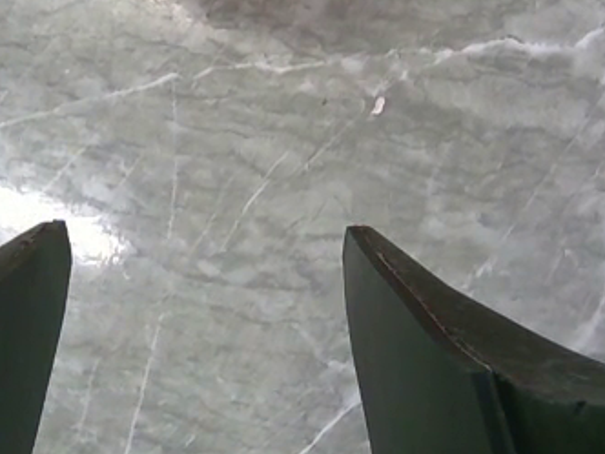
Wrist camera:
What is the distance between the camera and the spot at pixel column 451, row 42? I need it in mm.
281 millimetres.
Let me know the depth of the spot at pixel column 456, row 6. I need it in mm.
279 millimetres.
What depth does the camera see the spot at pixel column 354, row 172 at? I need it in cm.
29.1 centimetres.
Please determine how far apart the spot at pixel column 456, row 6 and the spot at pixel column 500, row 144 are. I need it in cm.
5.7 centimetres.
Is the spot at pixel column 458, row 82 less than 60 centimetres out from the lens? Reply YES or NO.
YES.
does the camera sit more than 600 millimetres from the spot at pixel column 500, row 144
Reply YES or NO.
NO.
